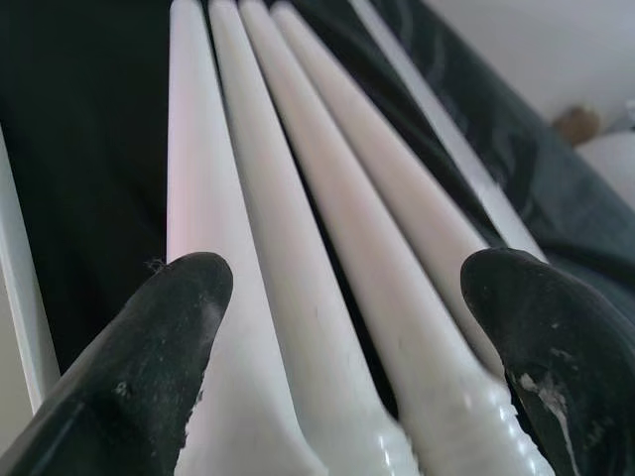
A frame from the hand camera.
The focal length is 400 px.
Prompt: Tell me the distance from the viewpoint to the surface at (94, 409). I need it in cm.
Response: Approx. 5.5 cm.

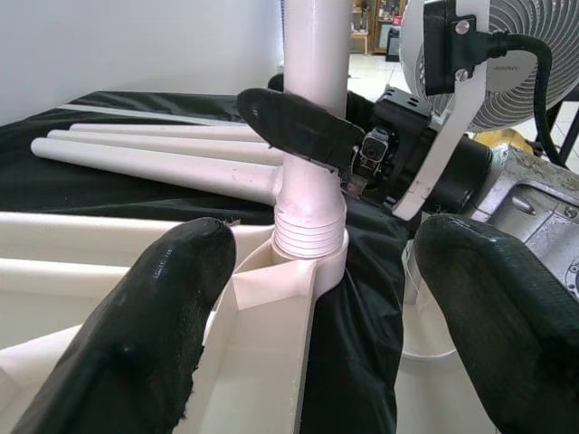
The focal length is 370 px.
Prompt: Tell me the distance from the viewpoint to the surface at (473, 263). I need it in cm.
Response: Approx. 7.5 cm.

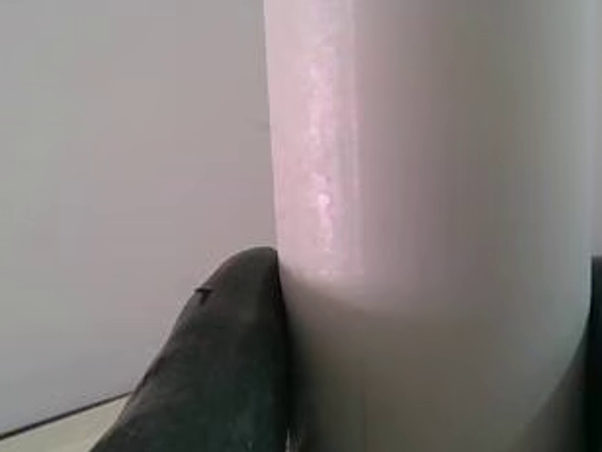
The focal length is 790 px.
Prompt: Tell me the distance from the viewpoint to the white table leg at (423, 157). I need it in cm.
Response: Approx. 7.2 cm.

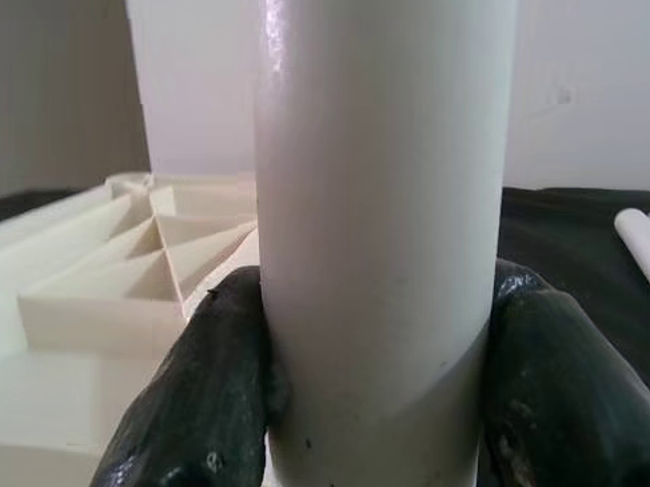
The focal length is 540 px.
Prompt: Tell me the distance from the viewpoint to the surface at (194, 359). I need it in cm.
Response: Approx. 6.5 cm.

